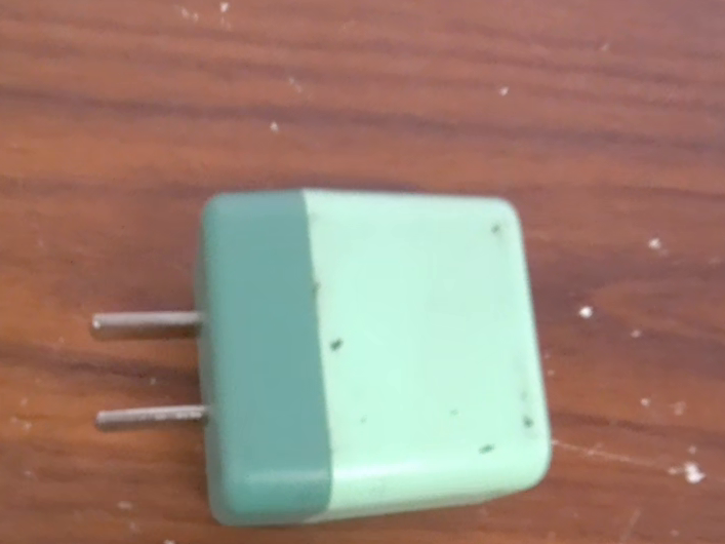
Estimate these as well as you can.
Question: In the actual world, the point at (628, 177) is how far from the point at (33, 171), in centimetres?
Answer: Best guess: 11.0 centimetres.

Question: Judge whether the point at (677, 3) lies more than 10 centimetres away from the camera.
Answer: Yes

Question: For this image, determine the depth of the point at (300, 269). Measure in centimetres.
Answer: The point at (300, 269) sits about 9.4 centimetres away.

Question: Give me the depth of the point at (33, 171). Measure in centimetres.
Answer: Its depth is about 11.8 centimetres.

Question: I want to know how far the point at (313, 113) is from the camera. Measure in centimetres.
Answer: That's 13.6 centimetres.

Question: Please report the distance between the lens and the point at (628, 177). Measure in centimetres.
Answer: Roughly 14.9 centimetres from the viewpoint.

